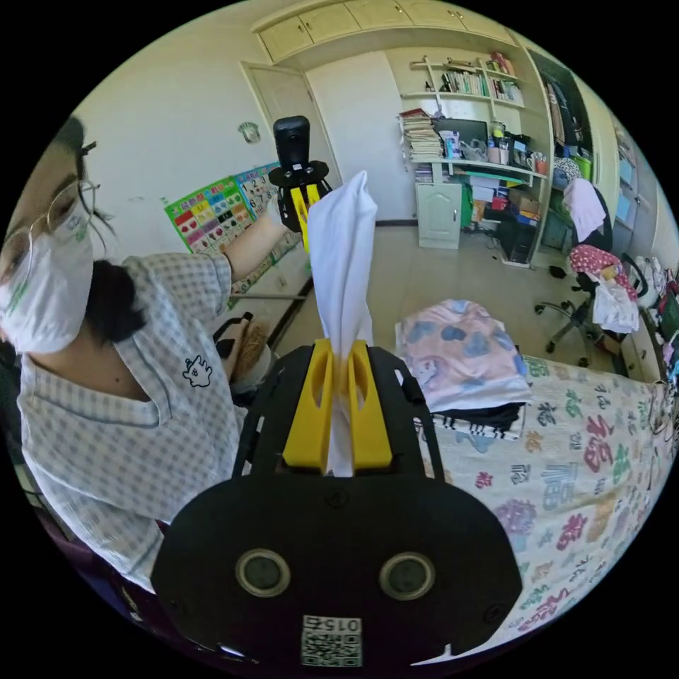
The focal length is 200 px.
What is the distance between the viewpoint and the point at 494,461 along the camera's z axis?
290 mm

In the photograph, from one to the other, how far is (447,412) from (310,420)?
345mm

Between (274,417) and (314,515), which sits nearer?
(314,515)

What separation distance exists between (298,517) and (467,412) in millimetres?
369

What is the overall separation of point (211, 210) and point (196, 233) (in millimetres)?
183

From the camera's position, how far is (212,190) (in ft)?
2.814

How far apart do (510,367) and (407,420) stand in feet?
0.879

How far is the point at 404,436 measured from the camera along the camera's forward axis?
65mm

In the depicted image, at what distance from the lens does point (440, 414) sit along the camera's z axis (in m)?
0.330

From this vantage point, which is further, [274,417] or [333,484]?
[274,417]

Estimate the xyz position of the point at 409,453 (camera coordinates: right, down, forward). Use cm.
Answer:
(2.5, 3.7, 6.0)

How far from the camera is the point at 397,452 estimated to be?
0.060 meters

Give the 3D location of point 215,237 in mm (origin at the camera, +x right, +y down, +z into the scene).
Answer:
(-761, -674, 997)

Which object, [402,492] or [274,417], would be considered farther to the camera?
[274,417]

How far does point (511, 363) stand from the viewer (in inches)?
8.65

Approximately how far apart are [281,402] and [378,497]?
5.1 centimetres

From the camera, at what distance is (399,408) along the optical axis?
2.96 inches

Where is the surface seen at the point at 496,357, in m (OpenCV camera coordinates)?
(0.229, 0.017, 0.230)

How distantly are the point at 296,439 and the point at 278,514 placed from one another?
0.028 meters

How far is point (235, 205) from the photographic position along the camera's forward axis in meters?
1.040

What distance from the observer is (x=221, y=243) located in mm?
1051
